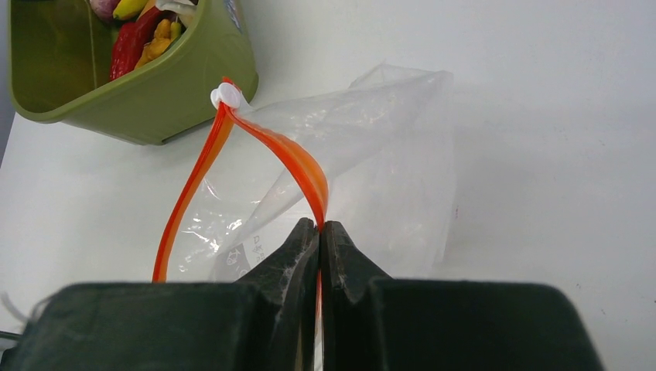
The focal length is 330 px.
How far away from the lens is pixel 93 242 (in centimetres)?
52.1

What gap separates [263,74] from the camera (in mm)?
501

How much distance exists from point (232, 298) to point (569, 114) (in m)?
0.452

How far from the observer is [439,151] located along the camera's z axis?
1.364 feet

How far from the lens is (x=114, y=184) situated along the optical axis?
1.754 ft

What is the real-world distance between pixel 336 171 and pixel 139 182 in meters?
0.317

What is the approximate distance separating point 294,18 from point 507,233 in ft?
1.377

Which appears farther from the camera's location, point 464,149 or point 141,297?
point 464,149

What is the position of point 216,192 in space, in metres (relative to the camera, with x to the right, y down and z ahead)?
(-0.160, 0.012, 0.489)

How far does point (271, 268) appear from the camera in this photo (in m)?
0.088

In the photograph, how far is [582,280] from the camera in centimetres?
33.9

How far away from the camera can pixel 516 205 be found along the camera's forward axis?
37.0cm

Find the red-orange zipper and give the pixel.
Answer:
[286,150]

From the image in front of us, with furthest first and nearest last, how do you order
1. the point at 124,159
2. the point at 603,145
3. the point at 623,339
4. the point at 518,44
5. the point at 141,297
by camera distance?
the point at 124,159
the point at 518,44
the point at 603,145
the point at 623,339
the point at 141,297

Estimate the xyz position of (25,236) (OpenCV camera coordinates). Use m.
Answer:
(-0.513, 0.089, 0.565)

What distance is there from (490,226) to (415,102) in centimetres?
18.2

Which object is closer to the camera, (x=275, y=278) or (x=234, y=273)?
(x=275, y=278)

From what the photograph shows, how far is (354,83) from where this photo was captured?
45.5 centimetres
